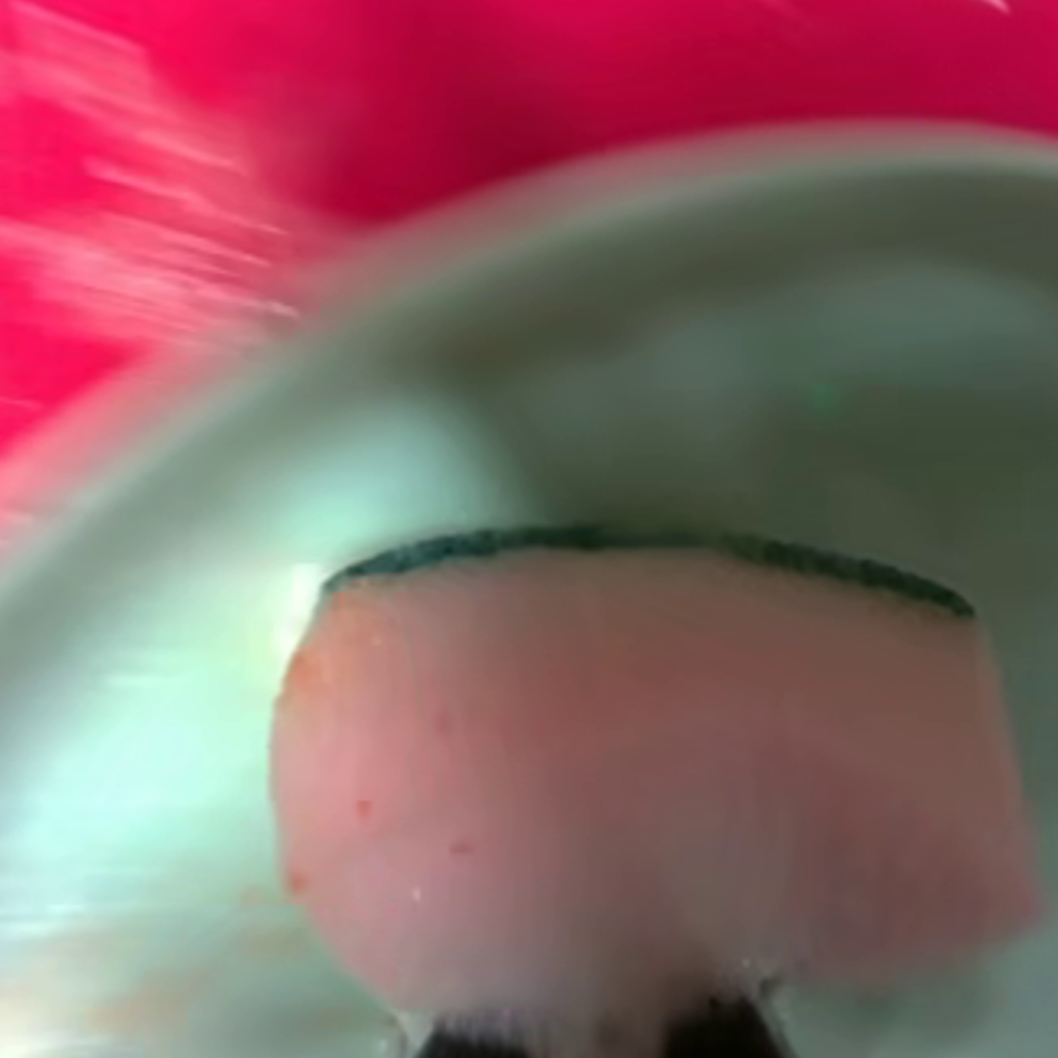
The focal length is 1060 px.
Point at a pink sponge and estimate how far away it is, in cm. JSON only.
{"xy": [646, 779], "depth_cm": 8.1}
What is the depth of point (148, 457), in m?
0.080
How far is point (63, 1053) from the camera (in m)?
0.093
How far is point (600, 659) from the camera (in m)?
0.084
